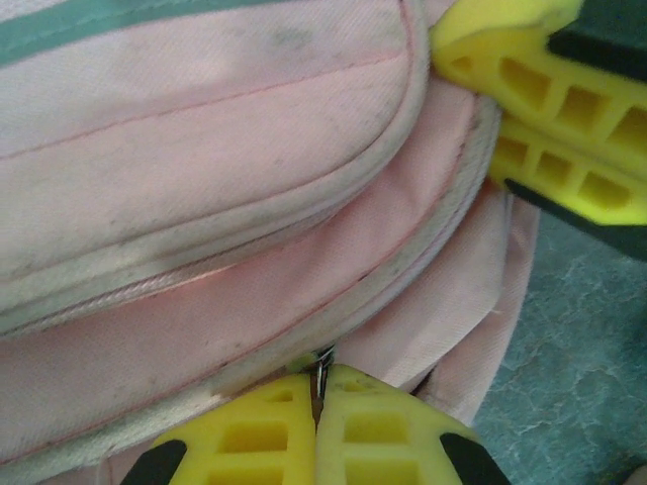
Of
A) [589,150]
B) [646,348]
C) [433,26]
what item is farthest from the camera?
[646,348]

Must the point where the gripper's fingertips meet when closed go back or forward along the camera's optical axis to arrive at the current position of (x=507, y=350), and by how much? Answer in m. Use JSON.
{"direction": "forward", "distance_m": 0.072}

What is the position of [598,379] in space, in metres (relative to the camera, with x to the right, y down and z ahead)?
(0.120, 0.058, 0.169)

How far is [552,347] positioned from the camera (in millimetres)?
168

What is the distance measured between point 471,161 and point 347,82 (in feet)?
0.12

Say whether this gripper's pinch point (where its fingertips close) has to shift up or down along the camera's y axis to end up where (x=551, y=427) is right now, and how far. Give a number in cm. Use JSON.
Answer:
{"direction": "down", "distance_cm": 4.1}

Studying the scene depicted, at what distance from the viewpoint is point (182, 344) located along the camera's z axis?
9.2 centimetres

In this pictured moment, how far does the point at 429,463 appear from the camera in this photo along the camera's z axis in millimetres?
56

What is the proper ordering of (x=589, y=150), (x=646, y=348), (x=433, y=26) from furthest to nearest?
(x=646, y=348) > (x=433, y=26) > (x=589, y=150)

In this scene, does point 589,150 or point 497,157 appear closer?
point 589,150

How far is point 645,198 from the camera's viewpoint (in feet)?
0.26

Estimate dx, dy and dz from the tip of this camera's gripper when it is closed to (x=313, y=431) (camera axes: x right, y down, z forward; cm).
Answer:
(-0.2, -0.4, -2.8)

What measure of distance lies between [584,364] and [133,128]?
0.629 feet

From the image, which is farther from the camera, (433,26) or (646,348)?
(646,348)

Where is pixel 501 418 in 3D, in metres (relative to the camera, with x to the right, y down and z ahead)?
(0.074, 0.071, 0.159)

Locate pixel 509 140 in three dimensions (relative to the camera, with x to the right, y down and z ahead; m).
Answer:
(0.048, -0.026, 0.100)

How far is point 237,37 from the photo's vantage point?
3.75 inches

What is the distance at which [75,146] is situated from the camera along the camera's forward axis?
0.09 metres

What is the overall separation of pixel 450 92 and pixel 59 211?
0.10 m

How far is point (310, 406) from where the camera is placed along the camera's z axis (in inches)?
2.90

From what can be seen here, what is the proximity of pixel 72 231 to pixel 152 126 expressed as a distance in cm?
2.9

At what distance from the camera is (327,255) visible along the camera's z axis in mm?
97

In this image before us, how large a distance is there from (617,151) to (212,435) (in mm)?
91

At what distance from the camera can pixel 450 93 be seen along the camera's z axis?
0.10 metres

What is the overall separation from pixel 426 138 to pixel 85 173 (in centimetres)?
8.1

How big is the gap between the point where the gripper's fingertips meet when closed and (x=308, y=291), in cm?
2.4

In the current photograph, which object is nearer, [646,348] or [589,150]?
[589,150]
